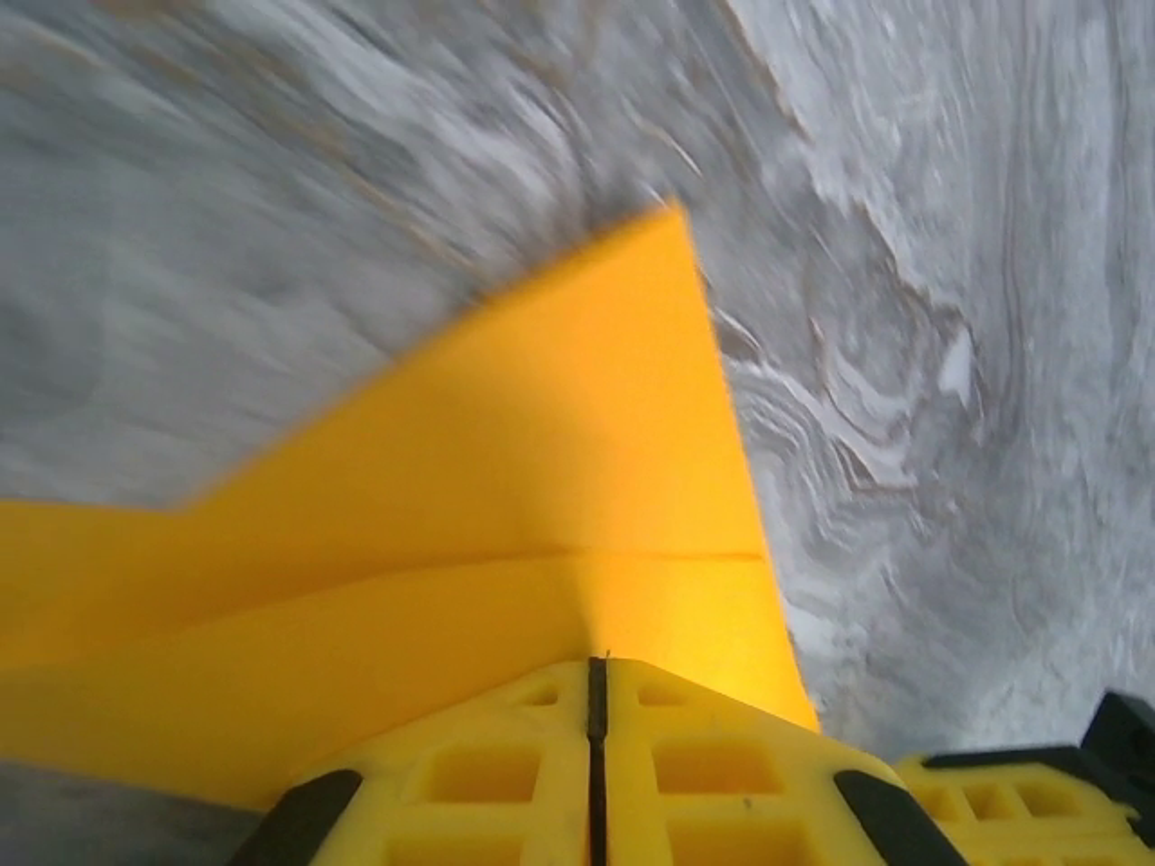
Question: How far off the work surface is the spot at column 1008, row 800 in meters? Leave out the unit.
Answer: 0.030

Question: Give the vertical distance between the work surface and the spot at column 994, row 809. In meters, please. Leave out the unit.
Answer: 0.028

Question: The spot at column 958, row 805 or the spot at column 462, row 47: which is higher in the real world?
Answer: spot at column 958, row 805

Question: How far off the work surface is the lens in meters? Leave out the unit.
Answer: 0.064

